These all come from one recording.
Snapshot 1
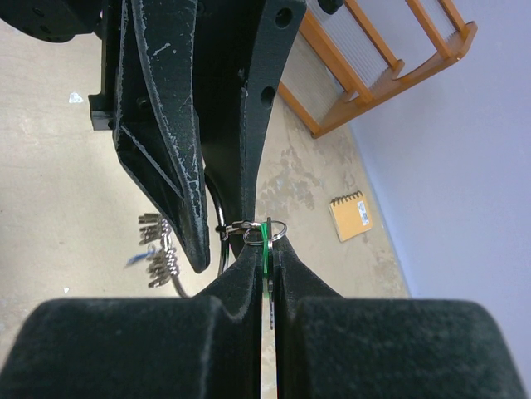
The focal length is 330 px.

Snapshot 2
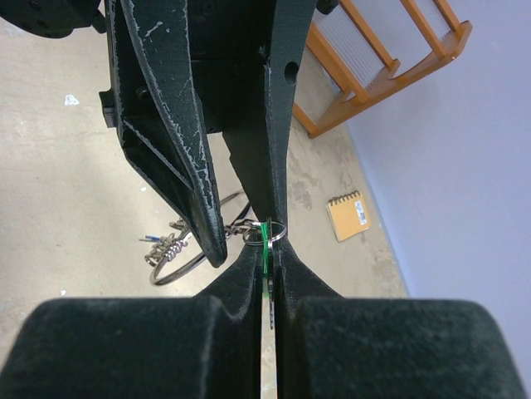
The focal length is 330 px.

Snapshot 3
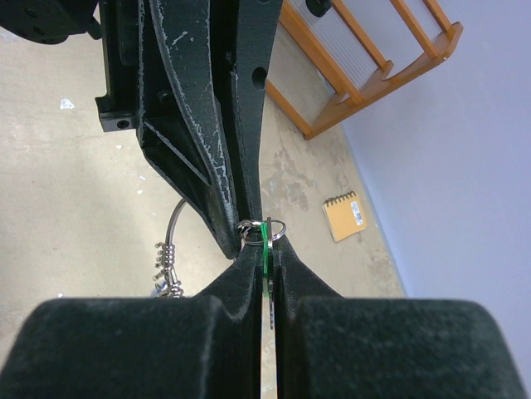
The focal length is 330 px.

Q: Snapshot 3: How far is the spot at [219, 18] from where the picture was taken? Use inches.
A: 5.1
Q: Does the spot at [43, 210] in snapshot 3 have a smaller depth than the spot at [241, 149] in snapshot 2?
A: No
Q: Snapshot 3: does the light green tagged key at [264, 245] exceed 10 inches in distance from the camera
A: No
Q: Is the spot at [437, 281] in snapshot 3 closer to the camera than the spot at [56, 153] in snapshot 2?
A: No
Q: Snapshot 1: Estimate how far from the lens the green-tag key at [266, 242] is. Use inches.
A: 5.0
